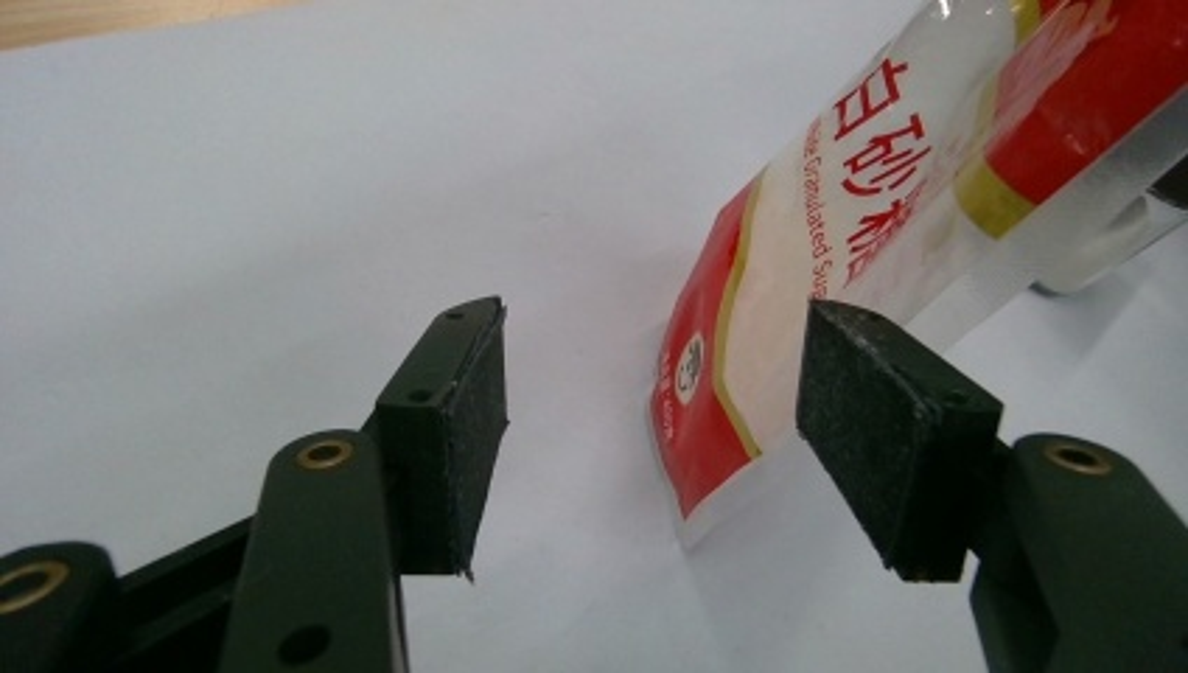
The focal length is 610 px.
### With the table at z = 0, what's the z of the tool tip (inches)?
3.8 inches

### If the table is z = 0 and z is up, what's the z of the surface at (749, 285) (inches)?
2.6 inches

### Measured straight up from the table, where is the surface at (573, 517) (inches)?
0.0 inches

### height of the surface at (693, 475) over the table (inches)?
1.3 inches

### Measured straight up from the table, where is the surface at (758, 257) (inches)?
2.7 inches

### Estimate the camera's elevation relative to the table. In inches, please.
7.3 inches

